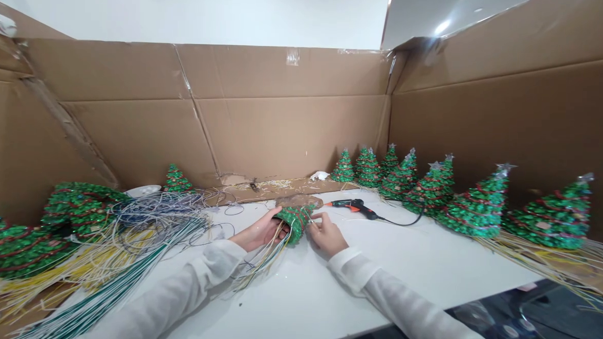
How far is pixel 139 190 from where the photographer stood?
55.1 cm

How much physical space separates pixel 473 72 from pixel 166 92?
88.2cm

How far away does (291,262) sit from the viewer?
326 millimetres

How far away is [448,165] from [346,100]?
0.45 m

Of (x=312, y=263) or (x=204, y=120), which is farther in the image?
(x=204, y=120)

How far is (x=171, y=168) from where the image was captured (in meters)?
0.54

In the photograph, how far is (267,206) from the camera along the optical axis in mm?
532

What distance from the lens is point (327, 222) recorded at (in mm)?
366

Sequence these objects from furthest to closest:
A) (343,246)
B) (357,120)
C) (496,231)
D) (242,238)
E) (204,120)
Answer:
(357,120)
(204,120)
(496,231)
(343,246)
(242,238)

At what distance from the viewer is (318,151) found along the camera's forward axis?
0.72m

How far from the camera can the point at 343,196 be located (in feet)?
1.96

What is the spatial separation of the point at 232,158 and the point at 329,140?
419mm

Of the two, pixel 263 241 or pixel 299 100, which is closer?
pixel 263 241

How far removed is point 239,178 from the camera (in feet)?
2.54

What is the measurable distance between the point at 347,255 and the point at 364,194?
34.7 cm

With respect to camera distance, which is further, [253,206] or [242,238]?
[253,206]

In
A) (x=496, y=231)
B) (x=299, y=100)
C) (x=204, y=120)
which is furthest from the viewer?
(x=299, y=100)

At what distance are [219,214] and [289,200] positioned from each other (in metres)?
0.23

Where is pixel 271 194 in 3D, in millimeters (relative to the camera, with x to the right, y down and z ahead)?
(-117, 125, 606)

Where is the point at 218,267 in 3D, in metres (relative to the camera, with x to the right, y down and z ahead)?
(-0.132, 0.205, 0.243)

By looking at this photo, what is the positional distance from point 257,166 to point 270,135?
0.18m

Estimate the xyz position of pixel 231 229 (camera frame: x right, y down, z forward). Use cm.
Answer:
(-18.6, 21.1, 40.9)

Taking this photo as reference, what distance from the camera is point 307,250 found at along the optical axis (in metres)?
0.36
